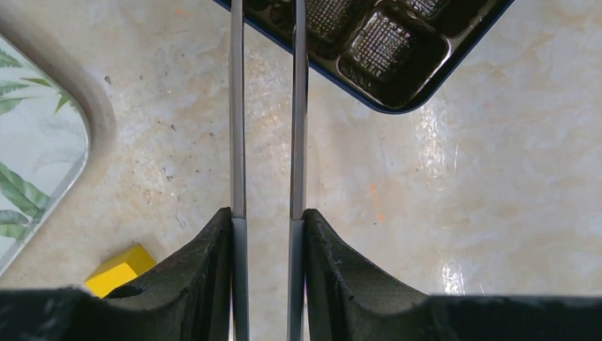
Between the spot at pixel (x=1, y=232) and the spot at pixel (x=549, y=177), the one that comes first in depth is the spot at pixel (x=549, y=177).
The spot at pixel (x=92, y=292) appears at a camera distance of 12.7 in.
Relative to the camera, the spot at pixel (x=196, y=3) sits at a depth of 9.4 in.
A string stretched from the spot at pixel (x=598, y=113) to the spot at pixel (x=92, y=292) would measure 15.8 in.
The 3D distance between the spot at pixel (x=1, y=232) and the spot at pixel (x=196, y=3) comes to 10.5 in.
